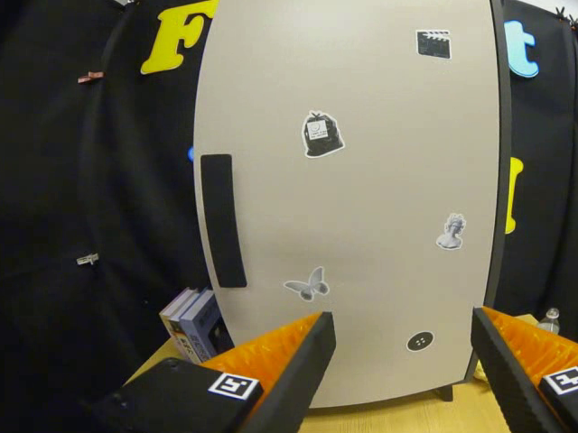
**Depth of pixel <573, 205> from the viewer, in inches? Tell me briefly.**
The camera is separated from pixel <573, 205> by 25.8 in.

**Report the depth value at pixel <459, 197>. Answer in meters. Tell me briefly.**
The distance between the lens and pixel <459, 197> is 0.263 m.

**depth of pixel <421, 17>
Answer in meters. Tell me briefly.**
In camera coordinates, pixel <421, 17> has a depth of 0.213 m.

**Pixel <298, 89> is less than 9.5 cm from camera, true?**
No

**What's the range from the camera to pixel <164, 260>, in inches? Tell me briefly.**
Measured from the camera, pixel <164, 260> is 35.2 in away.

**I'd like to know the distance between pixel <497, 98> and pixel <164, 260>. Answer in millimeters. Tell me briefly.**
The direct distance between pixel <497, 98> and pixel <164, 260> works out to 962 mm.

